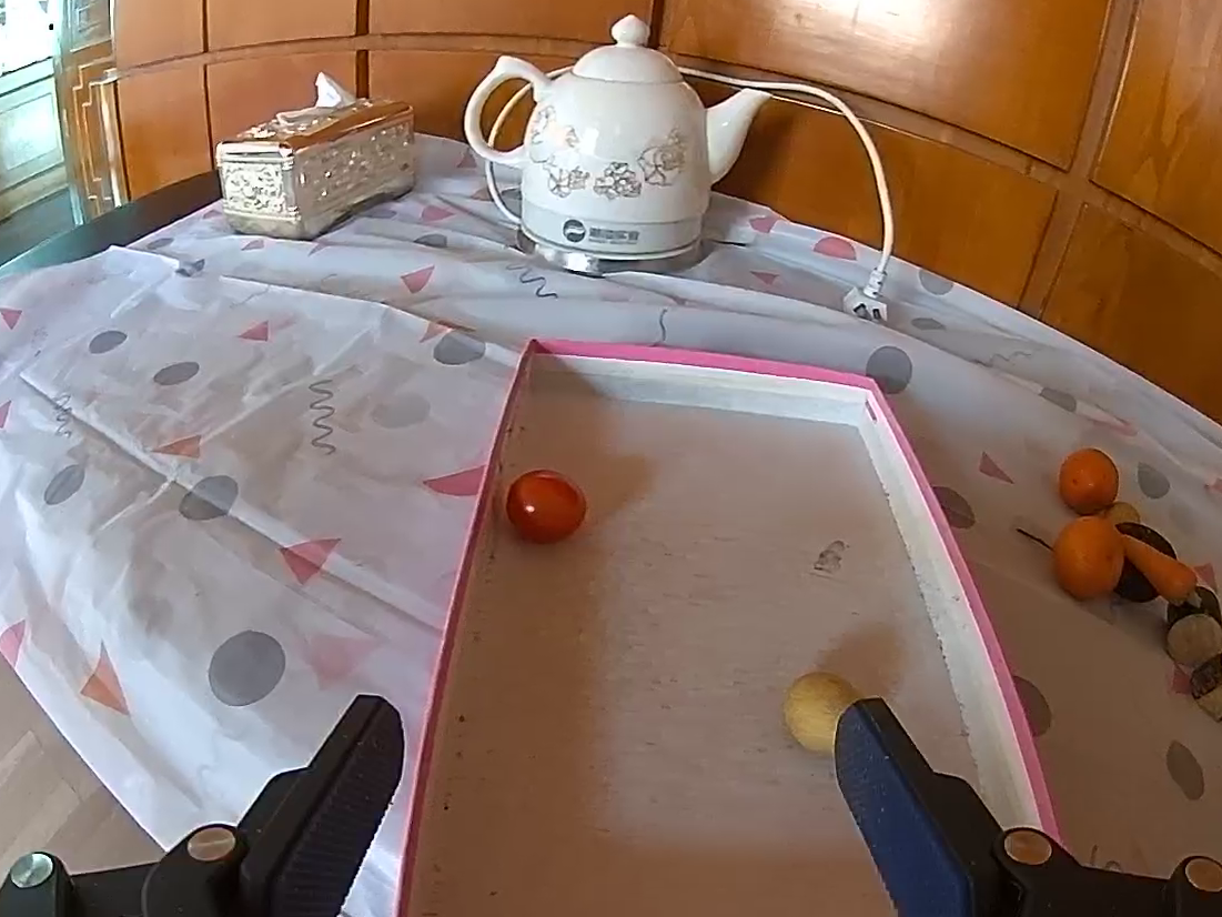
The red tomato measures 3.2 centimeters across.
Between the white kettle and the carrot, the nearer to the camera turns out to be the carrot.
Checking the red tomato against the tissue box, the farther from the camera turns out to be the tissue box.
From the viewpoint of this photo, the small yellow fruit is 20.3 centimeters away.
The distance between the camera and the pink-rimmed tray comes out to 27.0 centimeters.
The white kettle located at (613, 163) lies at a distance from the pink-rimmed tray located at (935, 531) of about 33.5 centimeters.
